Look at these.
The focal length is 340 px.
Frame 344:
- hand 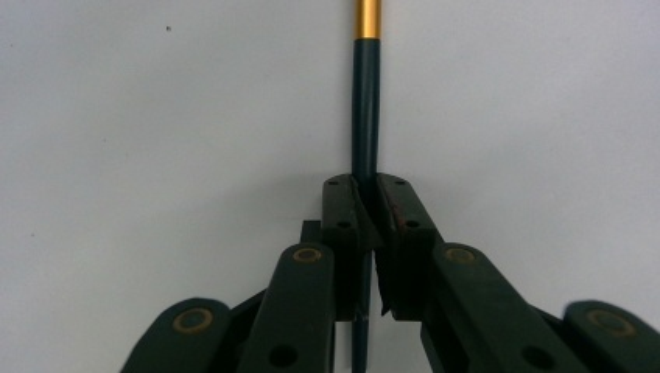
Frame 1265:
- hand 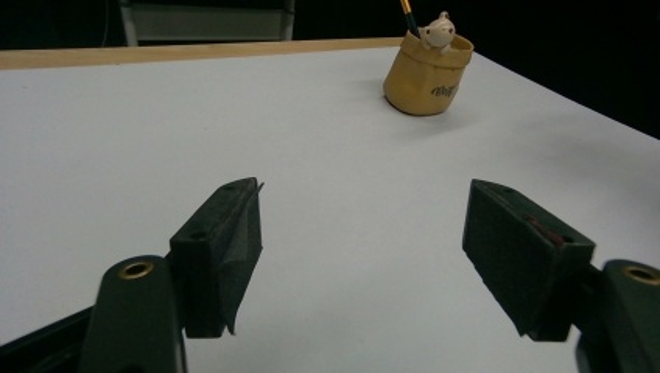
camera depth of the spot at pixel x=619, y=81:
58 centimeters
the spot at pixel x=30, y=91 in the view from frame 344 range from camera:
10 centimeters
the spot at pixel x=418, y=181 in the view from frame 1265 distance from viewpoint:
30 centimeters
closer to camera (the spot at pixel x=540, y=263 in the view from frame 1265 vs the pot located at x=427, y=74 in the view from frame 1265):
the spot at pixel x=540, y=263 in the view from frame 1265
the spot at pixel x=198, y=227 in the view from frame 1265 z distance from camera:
7 centimeters
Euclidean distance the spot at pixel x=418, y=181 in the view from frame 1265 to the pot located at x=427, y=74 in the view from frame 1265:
13 centimeters
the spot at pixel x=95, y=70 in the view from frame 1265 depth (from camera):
34 centimeters
